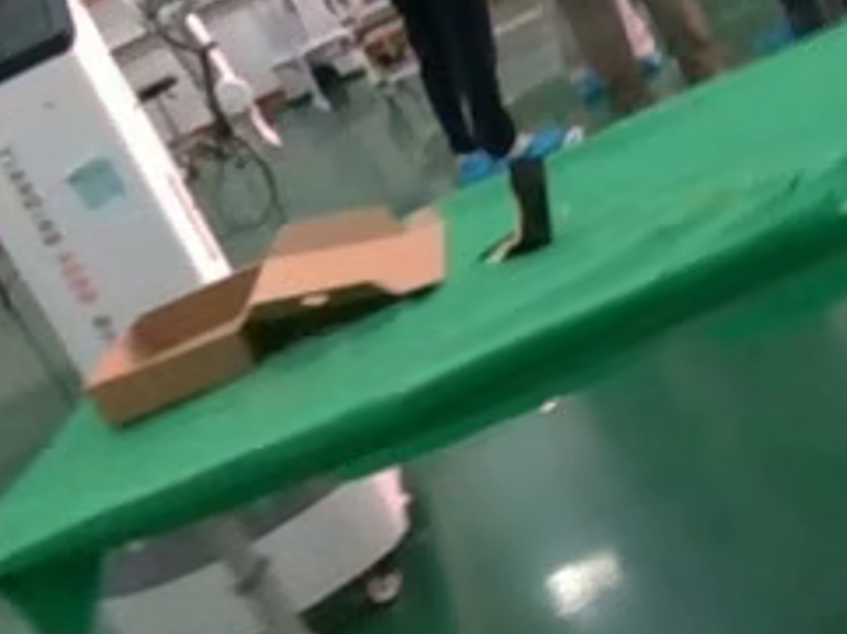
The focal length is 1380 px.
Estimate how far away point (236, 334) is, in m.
1.457
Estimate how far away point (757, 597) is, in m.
1.967
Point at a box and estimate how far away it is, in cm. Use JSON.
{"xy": [334, 271], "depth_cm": 152.0}
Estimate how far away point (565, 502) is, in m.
2.462
